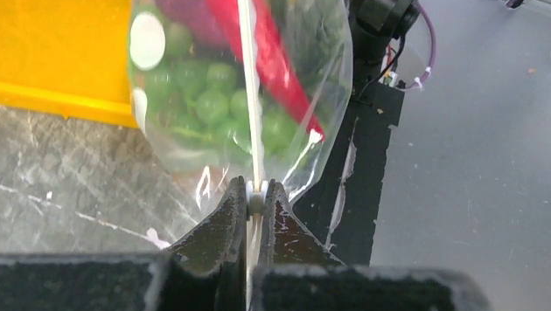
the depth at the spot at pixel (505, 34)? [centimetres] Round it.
Maybe 66 centimetres.
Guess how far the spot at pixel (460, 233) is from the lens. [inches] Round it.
About 19 inches from the camera.
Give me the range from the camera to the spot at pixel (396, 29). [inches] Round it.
Maybe 19 inches.
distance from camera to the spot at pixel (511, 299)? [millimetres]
450 millimetres, roughly.
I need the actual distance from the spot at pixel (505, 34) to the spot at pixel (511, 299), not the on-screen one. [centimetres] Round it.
They're about 46 centimetres apart.
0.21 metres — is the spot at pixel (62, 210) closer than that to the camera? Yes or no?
No
